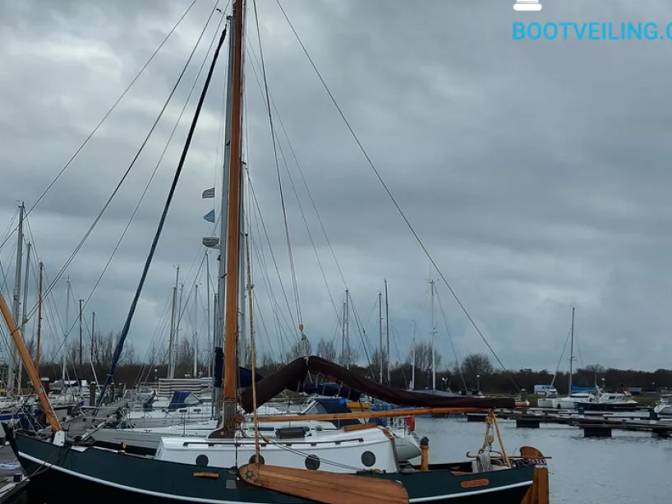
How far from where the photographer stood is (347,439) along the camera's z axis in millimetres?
23393

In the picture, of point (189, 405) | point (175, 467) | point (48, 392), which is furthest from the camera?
point (48, 392)

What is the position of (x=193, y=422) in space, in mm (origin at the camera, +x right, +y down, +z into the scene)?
(-6391, 7618, 35125)

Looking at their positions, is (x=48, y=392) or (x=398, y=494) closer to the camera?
(x=398, y=494)

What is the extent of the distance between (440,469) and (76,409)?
1254cm

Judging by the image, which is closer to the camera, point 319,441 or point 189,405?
point 319,441

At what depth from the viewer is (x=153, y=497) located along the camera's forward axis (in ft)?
69.6

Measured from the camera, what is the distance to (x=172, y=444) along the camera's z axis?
22540mm

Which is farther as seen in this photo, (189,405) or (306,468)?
(189,405)

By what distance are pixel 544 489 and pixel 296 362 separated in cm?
1047

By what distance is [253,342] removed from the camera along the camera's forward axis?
20181mm

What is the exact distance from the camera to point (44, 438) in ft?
80.0

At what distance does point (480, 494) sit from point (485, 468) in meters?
1.11

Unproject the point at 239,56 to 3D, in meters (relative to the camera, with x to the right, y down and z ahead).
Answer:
(-2.99, -6.04, 24.38)

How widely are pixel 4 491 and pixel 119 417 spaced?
19315 mm

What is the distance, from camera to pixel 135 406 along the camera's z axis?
47169 millimetres

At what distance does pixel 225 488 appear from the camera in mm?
21371

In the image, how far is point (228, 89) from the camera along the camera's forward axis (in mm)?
31542

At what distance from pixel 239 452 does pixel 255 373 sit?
7.58ft

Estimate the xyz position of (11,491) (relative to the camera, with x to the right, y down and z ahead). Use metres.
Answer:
(-9.47, 6.97, 22.63)

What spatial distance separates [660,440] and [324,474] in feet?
159

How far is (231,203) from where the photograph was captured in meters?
23.5

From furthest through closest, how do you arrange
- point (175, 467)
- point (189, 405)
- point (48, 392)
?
point (48, 392) → point (189, 405) → point (175, 467)
